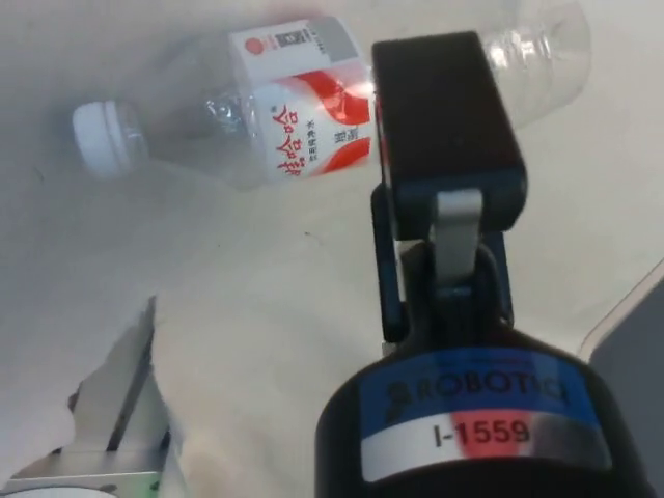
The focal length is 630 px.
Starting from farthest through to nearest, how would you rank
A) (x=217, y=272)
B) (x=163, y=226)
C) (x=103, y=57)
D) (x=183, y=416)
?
(x=183, y=416), (x=217, y=272), (x=163, y=226), (x=103, y=57)

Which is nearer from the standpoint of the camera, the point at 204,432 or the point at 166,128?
the point at 166,128

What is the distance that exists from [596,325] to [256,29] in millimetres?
422

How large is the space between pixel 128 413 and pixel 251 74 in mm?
296

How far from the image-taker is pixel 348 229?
394 mm

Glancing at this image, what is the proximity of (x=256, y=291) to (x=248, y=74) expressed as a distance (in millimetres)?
181

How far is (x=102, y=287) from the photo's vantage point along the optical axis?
0.364 meters

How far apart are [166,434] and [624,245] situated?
382 millimetres

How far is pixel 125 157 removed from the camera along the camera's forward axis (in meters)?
0.262

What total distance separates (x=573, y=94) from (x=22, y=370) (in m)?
0.348

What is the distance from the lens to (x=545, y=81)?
0.945 ft

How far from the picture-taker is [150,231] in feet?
1.143

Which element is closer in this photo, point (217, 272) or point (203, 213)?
point (203, 213)

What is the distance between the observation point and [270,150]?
0.854 feet

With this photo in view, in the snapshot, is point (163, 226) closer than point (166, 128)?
No

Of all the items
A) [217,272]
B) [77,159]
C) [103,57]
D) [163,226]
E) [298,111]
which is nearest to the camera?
[298,111]

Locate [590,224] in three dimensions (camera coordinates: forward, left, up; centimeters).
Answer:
(46.7, -18.8, 2.6)

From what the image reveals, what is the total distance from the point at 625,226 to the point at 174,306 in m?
0.334

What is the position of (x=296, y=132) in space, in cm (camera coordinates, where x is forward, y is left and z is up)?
(25.8, 1.6, 5.2)

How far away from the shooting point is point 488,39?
26.9cm

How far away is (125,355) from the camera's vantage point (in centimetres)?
40.8

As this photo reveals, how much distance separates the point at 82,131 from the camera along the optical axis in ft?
0.843

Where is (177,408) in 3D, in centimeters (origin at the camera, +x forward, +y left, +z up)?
(44.4, 11.0, -10.4)
